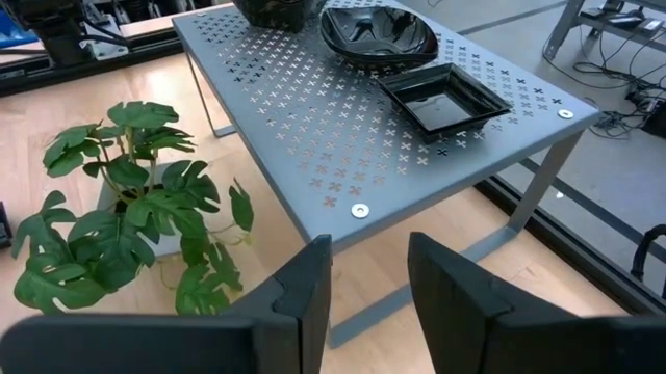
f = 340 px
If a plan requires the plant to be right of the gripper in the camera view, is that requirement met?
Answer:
no
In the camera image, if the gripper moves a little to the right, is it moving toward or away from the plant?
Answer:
away from
